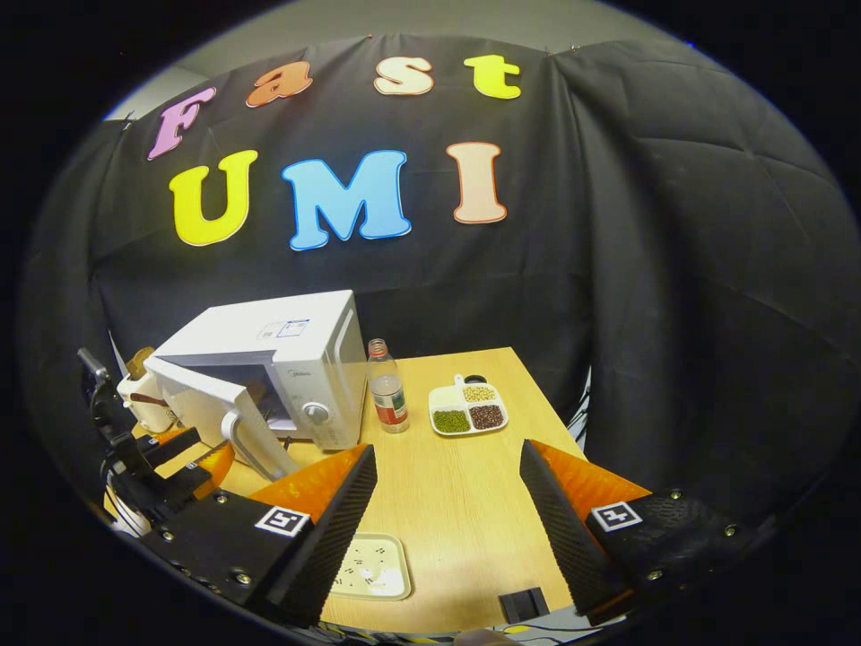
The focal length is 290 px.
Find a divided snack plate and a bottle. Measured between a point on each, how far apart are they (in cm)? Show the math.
Divided snack plate: at (445, 400), depth ≈ 64.6 cm
Bottle: at (385, 382), depth ≈ 49.9 cm
Gap across the image ≈ 13.3 cm
Depth gap = 64.6 - 49.9 = 14.7 cm
Straight-line distance = √(gap across the image² + depth gap²) = √(13.3² + 14.7²) = 19.8 cm
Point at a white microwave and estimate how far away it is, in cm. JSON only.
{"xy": [277, 387], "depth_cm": 42.1}
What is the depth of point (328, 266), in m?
0.77
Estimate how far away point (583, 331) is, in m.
0.99
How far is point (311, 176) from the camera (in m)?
0.65
